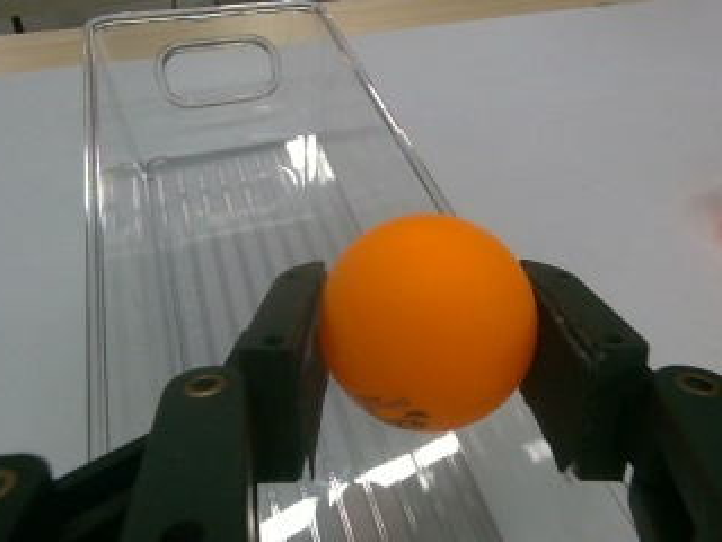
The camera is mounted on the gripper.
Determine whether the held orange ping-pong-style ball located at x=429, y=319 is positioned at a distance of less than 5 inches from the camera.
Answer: yes
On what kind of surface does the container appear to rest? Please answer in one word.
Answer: Table
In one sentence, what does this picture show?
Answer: The picture shows a dark gripper grasping an orange ball above a transparent plastic container.
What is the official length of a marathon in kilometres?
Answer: The official length of a marathon is 42.195 kilometres.
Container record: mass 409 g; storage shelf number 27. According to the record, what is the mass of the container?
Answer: The mass of the container is 409 g.
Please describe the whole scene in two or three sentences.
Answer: A dark two-fingered gripper holds an orange ball with some dark printing on it. Behind and below the ball is a clear, ribbed plastic bin with an oval handle opening, resting on a pale surface. A strip of light wood is visible along the top of the view.
